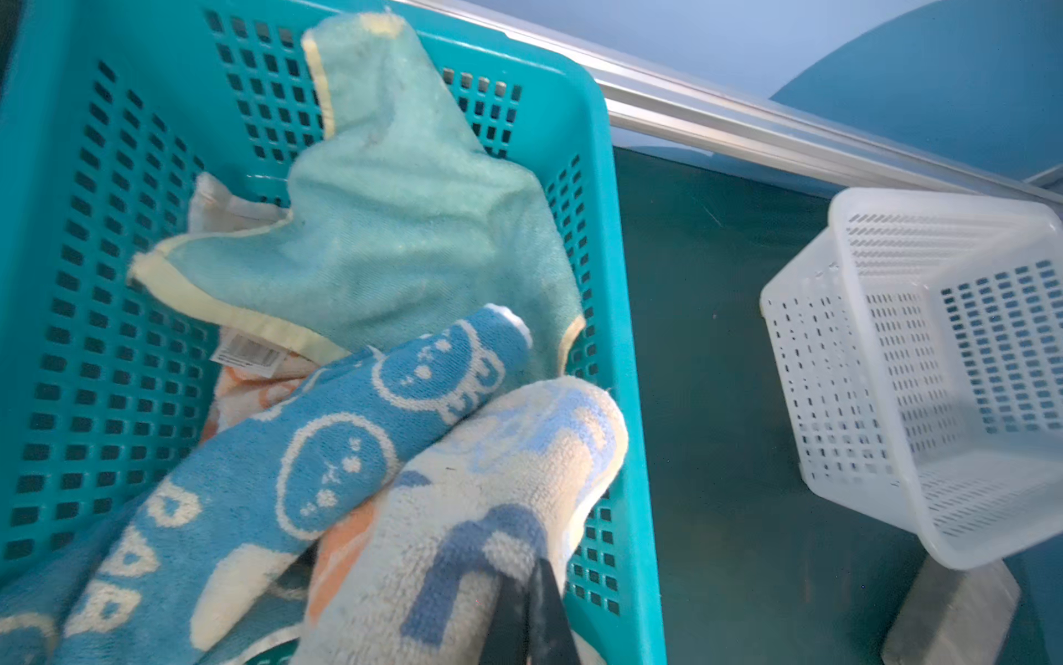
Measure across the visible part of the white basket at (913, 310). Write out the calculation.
True size ≈ 24.9 cm
Opposite edges: (911, 192), (911, 531)
Size in the image = 531 - 192 = 339 px
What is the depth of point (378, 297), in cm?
21.4
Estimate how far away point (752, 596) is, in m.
0.31
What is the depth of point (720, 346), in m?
0.35
